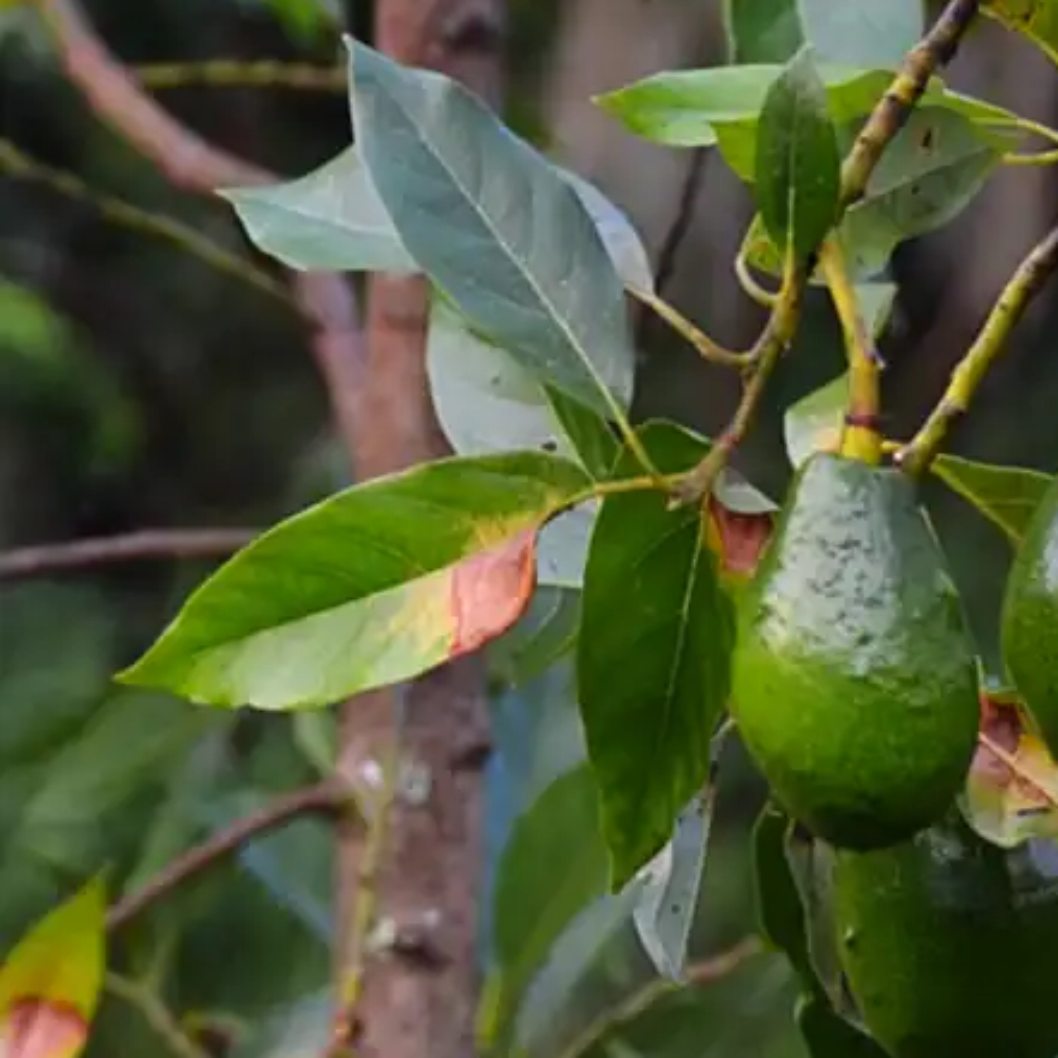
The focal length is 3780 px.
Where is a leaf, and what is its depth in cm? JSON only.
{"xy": [368, 586], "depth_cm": 98.6}
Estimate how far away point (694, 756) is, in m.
1.004
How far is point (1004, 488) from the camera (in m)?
1.077
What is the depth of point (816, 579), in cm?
92.7
